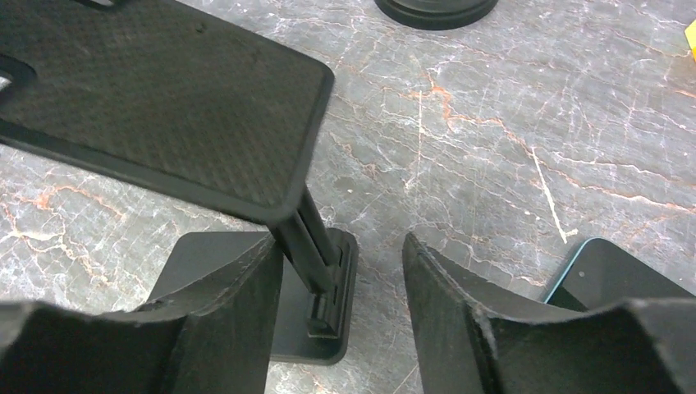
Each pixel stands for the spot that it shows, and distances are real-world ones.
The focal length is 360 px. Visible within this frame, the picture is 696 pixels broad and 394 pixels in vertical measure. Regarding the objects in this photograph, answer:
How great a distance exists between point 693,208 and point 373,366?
21.9 centimetres

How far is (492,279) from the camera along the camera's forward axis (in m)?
0.212

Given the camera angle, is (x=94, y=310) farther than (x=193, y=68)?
Yes

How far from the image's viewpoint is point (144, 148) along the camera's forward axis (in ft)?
0.254

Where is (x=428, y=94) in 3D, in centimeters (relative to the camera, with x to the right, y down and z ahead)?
(6.2, -7.8, 26.8)

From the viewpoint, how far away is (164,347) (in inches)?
2.04

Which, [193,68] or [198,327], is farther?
[193,68]

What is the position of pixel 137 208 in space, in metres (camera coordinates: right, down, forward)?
(-0.148, 0.007, 0.251)

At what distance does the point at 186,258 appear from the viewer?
0.227m

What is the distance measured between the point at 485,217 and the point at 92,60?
0.694ft

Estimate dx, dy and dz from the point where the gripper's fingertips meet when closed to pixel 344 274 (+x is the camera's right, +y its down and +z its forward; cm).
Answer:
(0.1, 2.4, 3.9)

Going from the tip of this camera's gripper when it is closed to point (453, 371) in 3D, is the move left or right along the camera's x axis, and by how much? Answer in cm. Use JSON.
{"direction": "right", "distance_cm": 2.6}

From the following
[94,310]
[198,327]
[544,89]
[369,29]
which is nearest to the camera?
[198,327]

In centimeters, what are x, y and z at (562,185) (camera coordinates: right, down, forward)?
(14.2, -0.8, 23.1)

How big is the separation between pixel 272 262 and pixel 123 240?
17.4 centimetres

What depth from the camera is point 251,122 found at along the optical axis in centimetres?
9.2

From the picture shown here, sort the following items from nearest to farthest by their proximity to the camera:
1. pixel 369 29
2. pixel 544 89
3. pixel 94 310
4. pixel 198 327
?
pixel 198 327 < pixel 94 310 < pixel 544 89 < pixel 369 29

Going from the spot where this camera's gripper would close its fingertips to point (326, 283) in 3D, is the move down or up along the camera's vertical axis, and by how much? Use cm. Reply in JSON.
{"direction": "down", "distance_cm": 2.1}

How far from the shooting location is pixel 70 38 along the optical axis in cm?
8.8

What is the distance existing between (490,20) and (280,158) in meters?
0.281

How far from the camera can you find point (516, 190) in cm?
23.2

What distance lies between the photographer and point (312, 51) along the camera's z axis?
0.968 ft

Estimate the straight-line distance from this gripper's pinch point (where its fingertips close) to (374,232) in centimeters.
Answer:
8.2

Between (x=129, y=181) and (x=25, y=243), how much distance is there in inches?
9.93

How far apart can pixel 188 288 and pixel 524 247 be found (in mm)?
197

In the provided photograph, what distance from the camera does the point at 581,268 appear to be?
7.84 inches

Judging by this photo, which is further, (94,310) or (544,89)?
(544,89)
